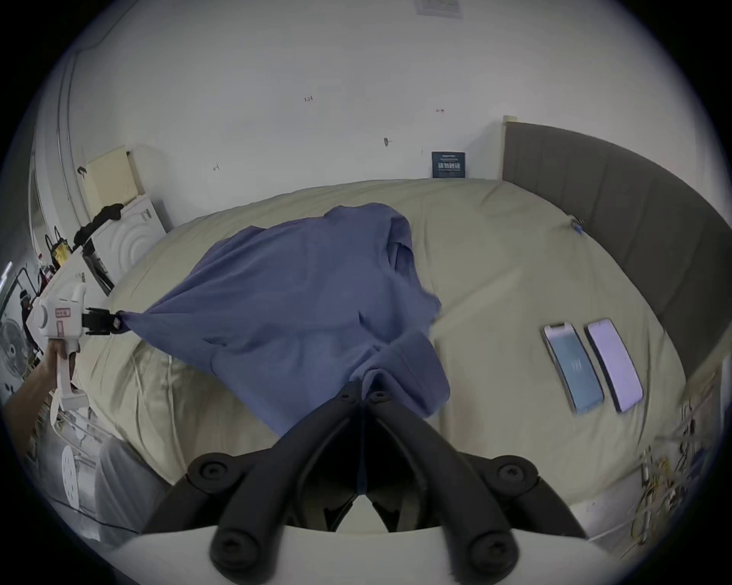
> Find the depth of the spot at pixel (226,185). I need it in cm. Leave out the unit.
102.3
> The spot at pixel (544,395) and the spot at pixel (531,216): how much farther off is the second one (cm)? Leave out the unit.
27.7
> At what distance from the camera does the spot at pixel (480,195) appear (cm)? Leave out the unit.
63.6
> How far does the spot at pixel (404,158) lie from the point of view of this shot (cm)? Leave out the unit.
93.7
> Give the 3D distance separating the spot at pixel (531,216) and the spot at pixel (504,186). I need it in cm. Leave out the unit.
32.5
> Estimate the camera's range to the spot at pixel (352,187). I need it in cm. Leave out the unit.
85.5
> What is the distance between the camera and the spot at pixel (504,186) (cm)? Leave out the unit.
69.2
